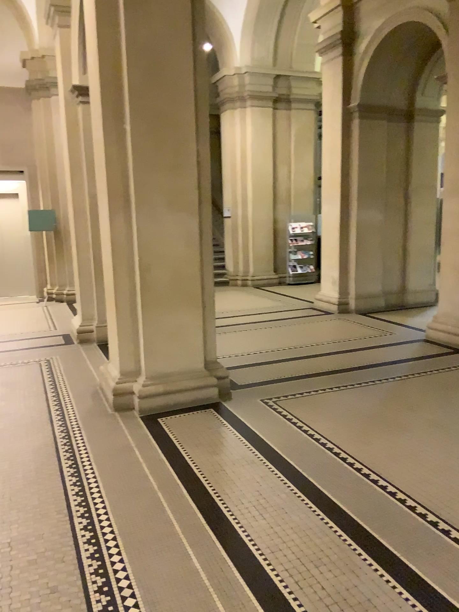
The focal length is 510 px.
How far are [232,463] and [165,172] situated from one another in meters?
2.32

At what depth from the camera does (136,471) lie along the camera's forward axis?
3246 millimetres

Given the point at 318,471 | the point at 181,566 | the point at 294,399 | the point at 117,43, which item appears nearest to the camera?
the point at 181,566

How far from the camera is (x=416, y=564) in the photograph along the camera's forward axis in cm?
233

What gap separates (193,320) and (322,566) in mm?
2414

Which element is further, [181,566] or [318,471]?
[318,471]

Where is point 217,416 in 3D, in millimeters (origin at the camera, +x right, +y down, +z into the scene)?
(-89, 953, 4148)

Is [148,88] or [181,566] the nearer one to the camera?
[181,566]

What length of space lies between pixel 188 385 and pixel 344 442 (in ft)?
4.71

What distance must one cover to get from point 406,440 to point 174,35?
138 inches

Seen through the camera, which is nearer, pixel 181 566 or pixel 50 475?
pixel 181 566

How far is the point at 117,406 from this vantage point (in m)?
4.39

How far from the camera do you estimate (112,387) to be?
448cm

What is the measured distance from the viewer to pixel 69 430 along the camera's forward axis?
3.89 m

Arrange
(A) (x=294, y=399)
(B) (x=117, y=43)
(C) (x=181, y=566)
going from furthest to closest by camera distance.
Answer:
(A) (x=294, y=399), (B) (x=117, y=43), (C) (x=181, y=566)

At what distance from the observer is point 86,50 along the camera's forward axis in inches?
171

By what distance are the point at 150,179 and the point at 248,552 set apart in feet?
9.33

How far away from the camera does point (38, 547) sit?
252 cm

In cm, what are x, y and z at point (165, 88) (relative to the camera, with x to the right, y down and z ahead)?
(-50, -167, 402)

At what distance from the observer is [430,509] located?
276 centimetres

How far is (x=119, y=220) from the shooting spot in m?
4.14

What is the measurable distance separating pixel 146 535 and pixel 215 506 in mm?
420

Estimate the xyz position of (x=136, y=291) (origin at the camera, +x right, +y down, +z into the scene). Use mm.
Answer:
(-780, -64, 4297)
